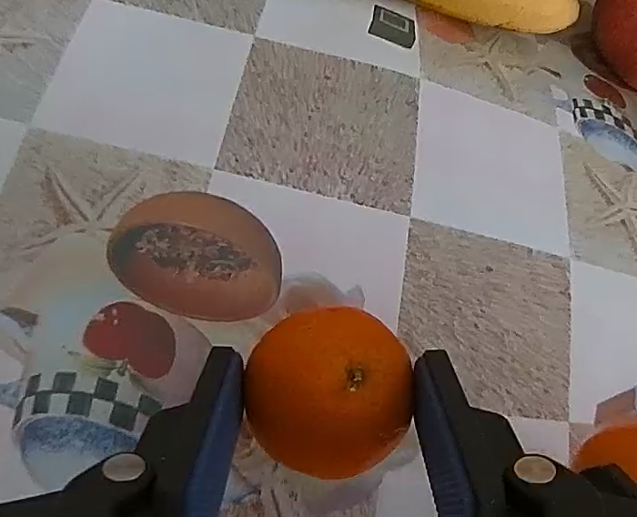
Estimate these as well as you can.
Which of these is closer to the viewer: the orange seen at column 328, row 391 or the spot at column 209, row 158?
The orange seen at column 328, row 391

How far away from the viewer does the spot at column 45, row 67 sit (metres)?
0.175m

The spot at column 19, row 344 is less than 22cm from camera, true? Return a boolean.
True

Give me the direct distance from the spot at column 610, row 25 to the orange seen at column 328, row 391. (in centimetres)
23.9cm

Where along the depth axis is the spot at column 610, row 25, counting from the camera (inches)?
9.4in

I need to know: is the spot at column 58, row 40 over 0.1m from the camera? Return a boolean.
True

